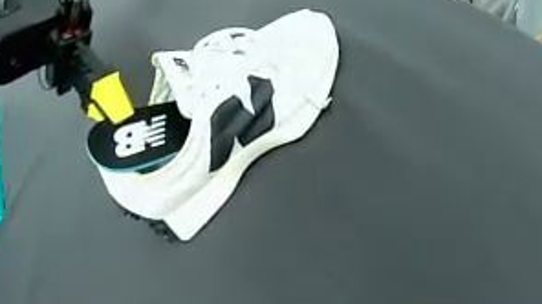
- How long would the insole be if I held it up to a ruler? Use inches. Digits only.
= 3.5
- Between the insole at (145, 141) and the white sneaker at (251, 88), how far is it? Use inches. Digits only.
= 4.3
